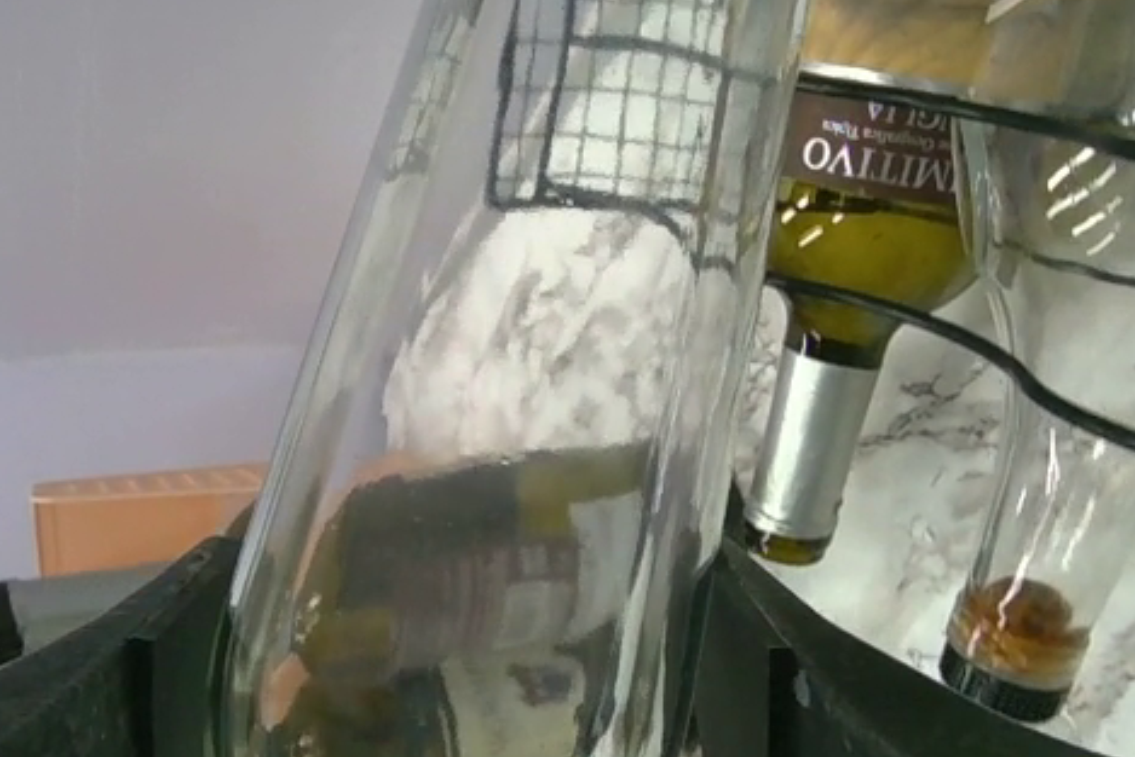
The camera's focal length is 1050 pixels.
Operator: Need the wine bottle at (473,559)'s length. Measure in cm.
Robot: 4.0
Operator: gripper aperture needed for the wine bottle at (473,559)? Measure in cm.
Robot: 2.1
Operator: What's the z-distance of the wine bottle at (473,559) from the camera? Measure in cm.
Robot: 12.2
